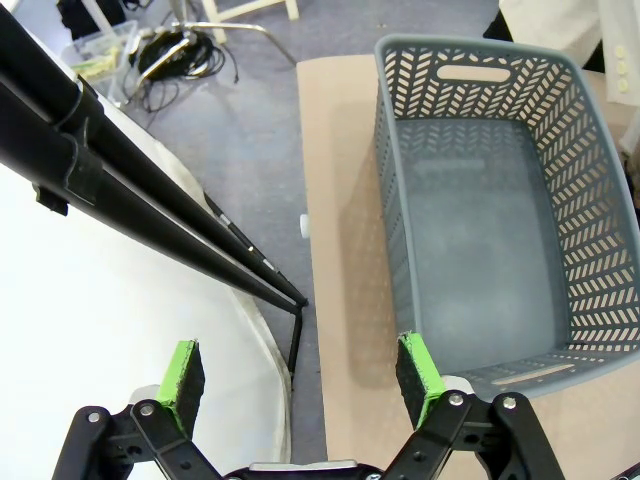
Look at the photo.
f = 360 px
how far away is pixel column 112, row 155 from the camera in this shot 18.4 centimeters.
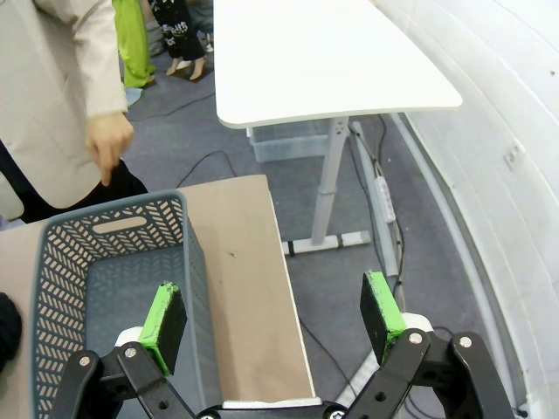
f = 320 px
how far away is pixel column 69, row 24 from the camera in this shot 43.9 centimeters.
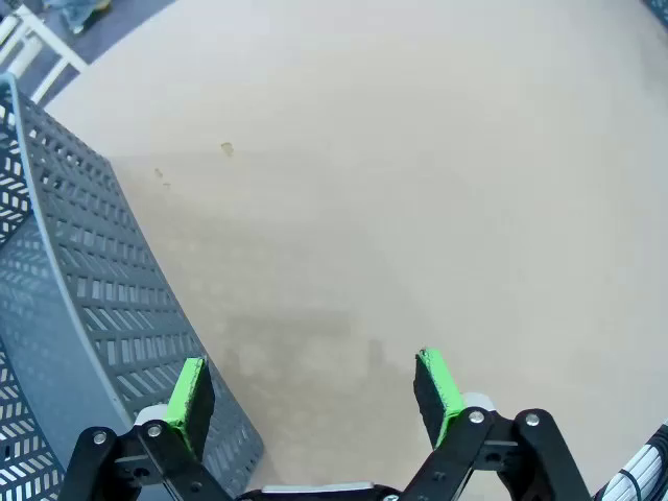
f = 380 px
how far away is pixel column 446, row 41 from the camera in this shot 26.8 centimeters.
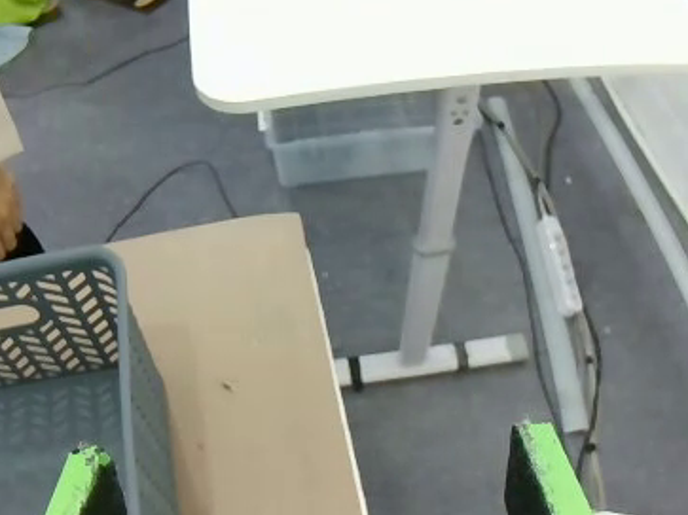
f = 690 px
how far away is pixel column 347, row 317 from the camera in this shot 149.8 centimeters.
